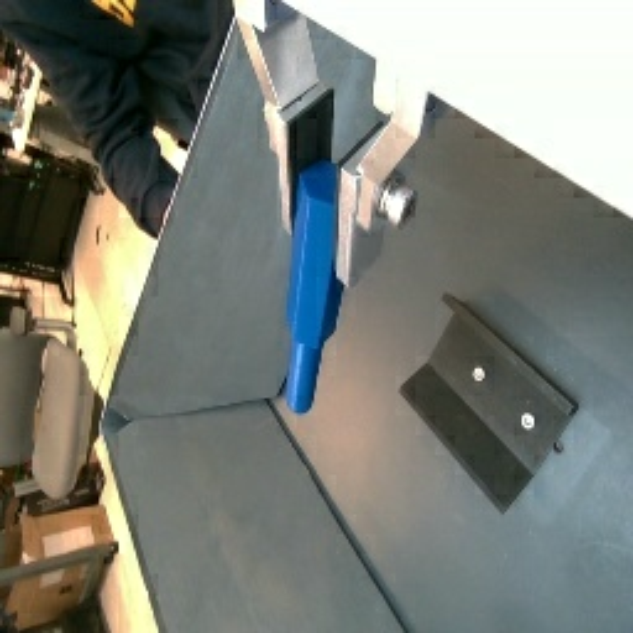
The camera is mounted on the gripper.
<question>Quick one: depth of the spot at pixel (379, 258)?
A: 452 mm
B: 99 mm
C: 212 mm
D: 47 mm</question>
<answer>A</answer>
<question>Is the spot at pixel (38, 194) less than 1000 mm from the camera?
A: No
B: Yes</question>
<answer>A</answer>
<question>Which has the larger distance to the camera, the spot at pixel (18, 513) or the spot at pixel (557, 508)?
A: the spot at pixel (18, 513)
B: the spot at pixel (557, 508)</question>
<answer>A</answer>
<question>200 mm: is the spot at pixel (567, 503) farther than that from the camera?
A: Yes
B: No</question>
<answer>A</answer>
